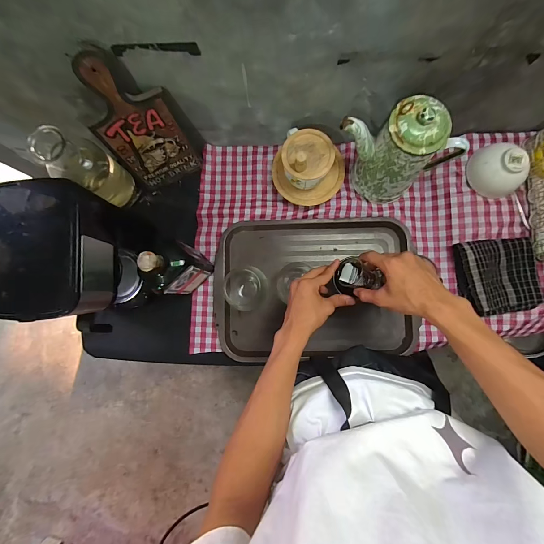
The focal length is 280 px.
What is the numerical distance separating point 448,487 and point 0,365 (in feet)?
5.41

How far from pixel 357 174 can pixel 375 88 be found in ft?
0.53

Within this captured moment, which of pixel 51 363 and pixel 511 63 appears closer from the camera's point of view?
pixel 511 63

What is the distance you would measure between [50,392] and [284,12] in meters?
1.55

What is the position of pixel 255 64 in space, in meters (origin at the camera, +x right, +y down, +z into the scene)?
(-0.025, -0.316, 0.428)

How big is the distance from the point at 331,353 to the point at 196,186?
46.6 cm

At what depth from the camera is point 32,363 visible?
1.25 m

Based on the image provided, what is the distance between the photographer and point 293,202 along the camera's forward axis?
24.05 inches

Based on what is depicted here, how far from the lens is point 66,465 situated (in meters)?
1.19

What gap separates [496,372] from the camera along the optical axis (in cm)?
31.3

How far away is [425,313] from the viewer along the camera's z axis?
360mm

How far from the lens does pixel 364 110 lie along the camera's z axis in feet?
1.73

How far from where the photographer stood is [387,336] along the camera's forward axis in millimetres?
597

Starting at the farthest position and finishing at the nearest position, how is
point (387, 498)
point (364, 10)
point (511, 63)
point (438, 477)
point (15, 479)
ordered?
point (15, 479)
point (511, 63)
point (364, 10)
point (438, 477)
point (387, 498)

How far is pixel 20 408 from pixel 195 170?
1342mm

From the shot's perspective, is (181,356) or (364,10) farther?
(181,356)

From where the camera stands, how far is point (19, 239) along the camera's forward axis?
0.39 m

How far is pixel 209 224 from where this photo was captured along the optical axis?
2.091 feet

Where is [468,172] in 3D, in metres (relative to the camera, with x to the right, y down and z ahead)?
(0.407, -0.206, 0.581)

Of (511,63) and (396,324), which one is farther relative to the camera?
(396,324)

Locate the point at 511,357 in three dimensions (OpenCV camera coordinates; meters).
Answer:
(0.266, 0.096, 0.313)

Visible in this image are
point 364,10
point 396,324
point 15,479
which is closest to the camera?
point 364,10

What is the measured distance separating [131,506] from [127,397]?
430 millimetres
